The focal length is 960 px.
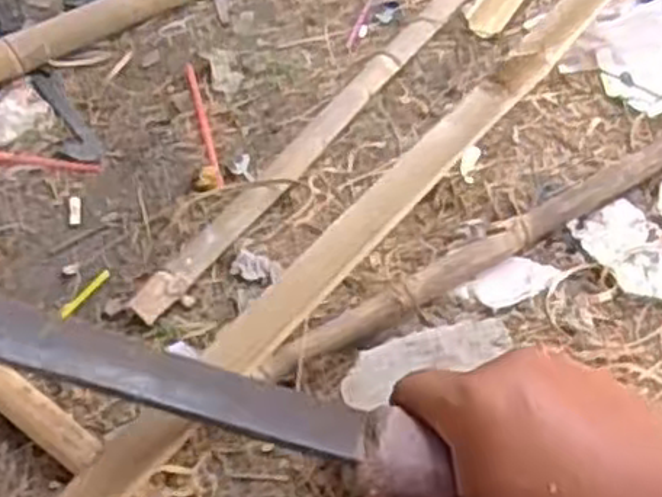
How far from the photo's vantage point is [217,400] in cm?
37.8

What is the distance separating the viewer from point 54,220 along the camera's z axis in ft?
3.318

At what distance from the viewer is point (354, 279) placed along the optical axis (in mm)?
928

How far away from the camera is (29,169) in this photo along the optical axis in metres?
1.061

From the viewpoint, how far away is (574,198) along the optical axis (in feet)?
3.070

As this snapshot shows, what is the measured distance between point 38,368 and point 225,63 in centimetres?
79.9

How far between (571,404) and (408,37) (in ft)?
2.700

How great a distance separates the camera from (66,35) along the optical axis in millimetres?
1135

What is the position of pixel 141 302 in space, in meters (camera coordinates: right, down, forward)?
(-0.182, 0.052, 0.930)

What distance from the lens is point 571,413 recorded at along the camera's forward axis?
0.349m

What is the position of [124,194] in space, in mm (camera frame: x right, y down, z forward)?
(-219, -58, 1025)

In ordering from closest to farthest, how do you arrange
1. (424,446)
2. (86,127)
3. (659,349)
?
1. (424,446)
2. (659,349)
3. (86,127)

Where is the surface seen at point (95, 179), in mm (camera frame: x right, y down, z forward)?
(-255, -75, 1043)

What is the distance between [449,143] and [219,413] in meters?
0.165

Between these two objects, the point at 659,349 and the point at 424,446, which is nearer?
the point at 424,446

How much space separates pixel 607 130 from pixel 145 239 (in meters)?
0.503

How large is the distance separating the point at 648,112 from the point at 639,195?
12.1cm

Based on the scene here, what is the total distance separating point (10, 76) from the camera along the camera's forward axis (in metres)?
1.127

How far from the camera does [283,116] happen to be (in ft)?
3.505

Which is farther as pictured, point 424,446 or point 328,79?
point 328,79

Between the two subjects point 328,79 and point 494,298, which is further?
point 328,79

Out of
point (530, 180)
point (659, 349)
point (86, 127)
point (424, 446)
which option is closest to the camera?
point (424, 446)

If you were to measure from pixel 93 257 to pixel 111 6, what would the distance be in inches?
13.43
